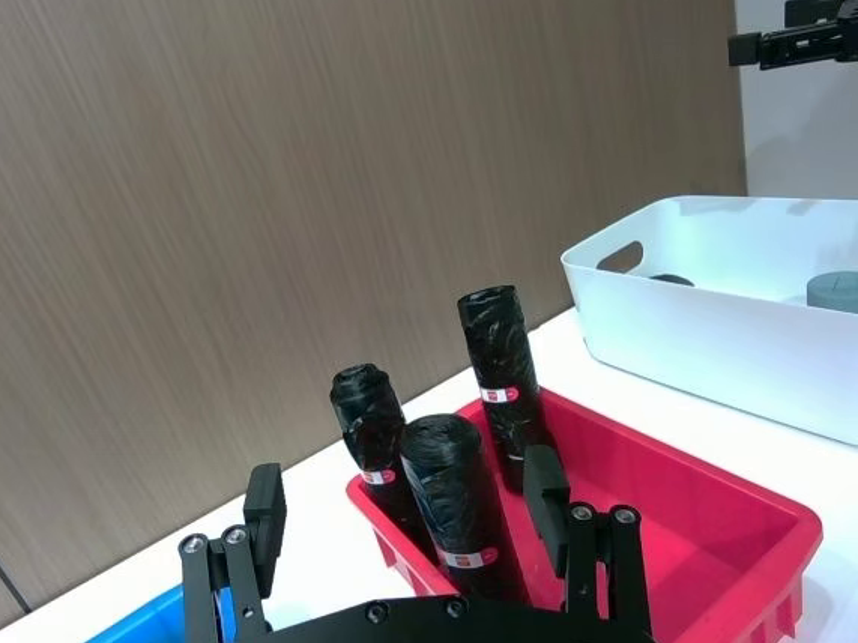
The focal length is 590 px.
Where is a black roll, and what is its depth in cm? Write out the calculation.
Position in the image: (442, 449)
Opposite edges: (427, 524), (499, 502)
Apparent span = √((499 - 427)² + (524 - 502)²) = 75 px
True span ≈ 3.9 cm
Distance = focal length × true span / apparent span = 590 × 3.9 / 75 = 30.7 cm
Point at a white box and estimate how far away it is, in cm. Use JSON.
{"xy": [735, 340], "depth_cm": 44.0}
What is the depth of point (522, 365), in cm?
43.7
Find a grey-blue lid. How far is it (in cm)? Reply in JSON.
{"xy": [833, 289], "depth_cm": 45.5}
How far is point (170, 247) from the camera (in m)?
0.510
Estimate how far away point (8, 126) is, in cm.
44.5
